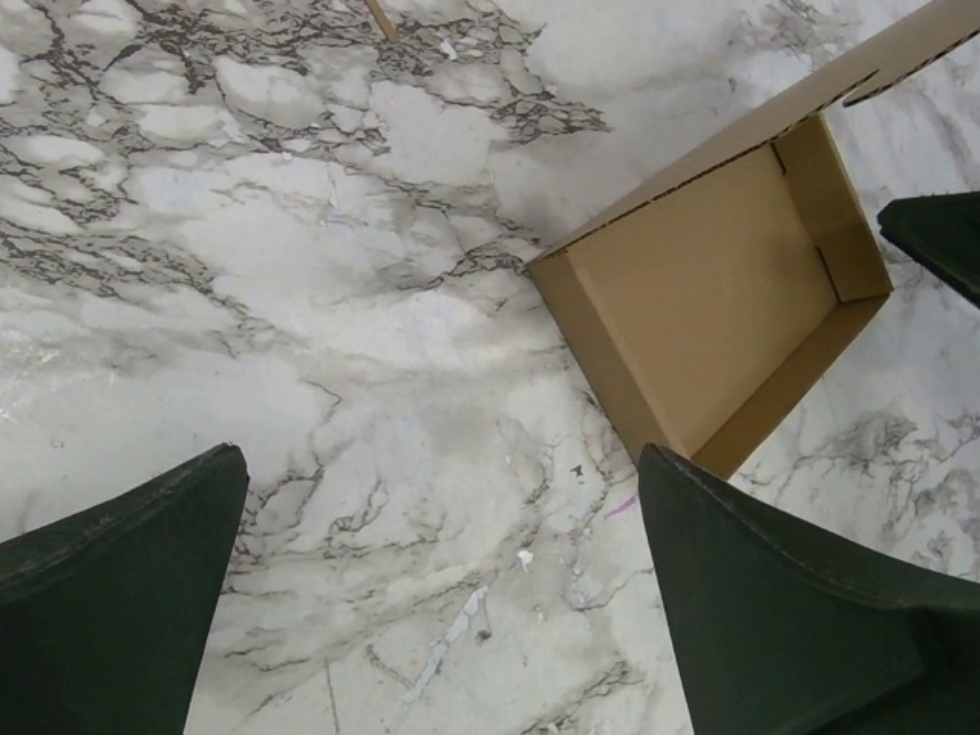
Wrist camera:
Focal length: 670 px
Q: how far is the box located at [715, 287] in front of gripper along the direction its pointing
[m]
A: 0.182 m
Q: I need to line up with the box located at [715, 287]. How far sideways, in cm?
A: right by 14.0 cm
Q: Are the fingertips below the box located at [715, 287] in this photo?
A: yes
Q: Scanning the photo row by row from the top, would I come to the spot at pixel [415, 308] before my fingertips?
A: yes
